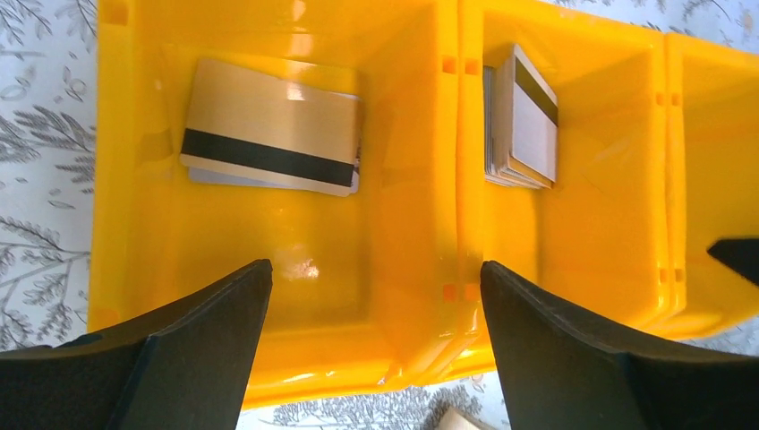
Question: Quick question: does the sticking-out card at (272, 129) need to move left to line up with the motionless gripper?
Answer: no

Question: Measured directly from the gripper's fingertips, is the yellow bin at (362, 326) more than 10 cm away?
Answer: no

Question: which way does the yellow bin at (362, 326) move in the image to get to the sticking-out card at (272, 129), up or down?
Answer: up

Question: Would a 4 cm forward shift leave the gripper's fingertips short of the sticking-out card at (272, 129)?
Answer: yes

